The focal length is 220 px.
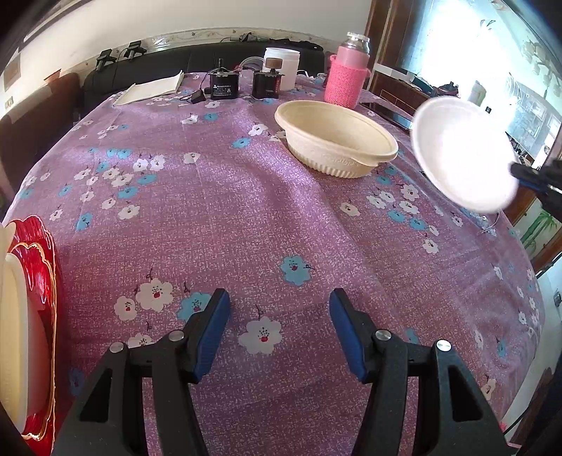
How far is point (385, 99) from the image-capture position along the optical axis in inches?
42.32

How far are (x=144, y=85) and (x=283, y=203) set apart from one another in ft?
2.047

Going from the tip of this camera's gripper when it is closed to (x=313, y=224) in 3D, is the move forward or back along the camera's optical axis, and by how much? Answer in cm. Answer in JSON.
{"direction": "forward", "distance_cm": 3.6}

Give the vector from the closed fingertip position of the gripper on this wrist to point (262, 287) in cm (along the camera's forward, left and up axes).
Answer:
(0.4, 1.1, 0.2)

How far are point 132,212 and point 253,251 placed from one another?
0.379ft

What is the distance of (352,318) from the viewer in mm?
86

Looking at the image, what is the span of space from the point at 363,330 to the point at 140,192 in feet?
0.683

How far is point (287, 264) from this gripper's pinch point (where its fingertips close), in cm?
2.4

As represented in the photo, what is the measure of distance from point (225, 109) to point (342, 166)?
0.244 m

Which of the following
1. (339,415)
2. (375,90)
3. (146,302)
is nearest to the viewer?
(339,415)

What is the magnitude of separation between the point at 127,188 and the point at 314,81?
2.016 feet

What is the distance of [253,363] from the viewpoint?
0.103 metres

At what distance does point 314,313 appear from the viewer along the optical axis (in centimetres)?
12.7

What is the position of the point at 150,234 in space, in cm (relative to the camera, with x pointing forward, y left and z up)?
(14.7, 10.0, 0.1)

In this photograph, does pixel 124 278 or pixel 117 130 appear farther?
pixel 117 130

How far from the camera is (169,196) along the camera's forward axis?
173 millimetres

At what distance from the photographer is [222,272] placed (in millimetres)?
137

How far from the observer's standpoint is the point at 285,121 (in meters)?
0.189

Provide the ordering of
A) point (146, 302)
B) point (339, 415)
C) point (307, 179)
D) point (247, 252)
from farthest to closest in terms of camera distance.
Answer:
point (307, 179)
point (247, 252)
point (146, 302)
point (339, 415)

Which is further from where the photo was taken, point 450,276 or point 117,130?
point 117,130

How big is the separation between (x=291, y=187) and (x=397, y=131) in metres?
0.349

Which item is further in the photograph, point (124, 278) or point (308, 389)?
point (124, 278)

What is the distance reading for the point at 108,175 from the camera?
0.599 ft

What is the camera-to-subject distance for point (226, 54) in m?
0.998

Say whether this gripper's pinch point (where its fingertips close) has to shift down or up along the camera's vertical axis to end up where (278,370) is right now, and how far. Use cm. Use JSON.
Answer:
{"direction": "down", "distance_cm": 4.0}

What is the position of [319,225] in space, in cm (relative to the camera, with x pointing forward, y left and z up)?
(16.2, -3.0, 0.8)

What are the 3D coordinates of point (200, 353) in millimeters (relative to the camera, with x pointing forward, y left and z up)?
(67, 29, -43)
